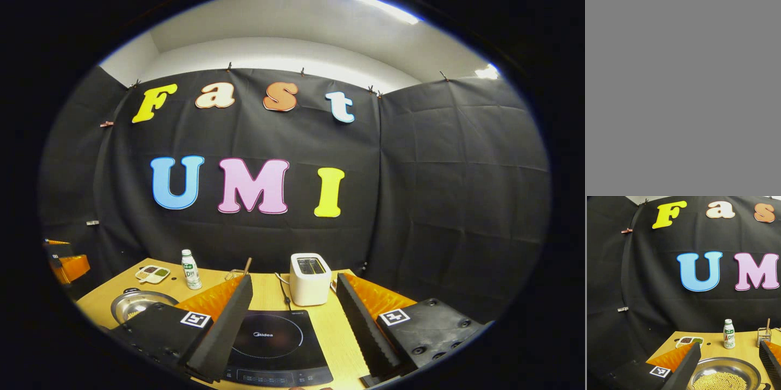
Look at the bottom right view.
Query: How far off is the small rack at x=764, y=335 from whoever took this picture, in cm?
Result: It's about 49.3 centimetres away.
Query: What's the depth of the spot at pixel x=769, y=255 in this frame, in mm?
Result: That's 694 millimetres.
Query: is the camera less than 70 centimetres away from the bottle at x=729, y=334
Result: yep
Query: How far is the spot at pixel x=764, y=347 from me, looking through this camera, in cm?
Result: Close to 10.6 centimetres.
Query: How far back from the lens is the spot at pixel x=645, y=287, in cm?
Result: It's 95.2 centimetres away.
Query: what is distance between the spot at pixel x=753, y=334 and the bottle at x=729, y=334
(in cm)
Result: Approximately 26.8 centimetres.
